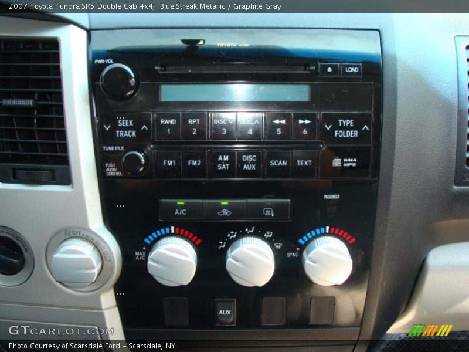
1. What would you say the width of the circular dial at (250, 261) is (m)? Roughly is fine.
Measured across, the circular dial at (250, 261) comes to 0.04 m.
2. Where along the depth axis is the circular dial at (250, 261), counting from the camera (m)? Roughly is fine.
The circular dial at (250, 261) sits 0.46 m from the camera.
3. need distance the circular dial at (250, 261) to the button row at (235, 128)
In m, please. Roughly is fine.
The vector from the circular dial at (250, 261) to the button row at (235, 128) has a length of 0.10 m.
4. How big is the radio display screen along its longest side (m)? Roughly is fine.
The real-world length of the radio display screen comes to approximately 0.12 m.
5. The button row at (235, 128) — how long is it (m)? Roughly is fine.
The span of the button row at (235, 128) along its longest direction is 0.21 m.
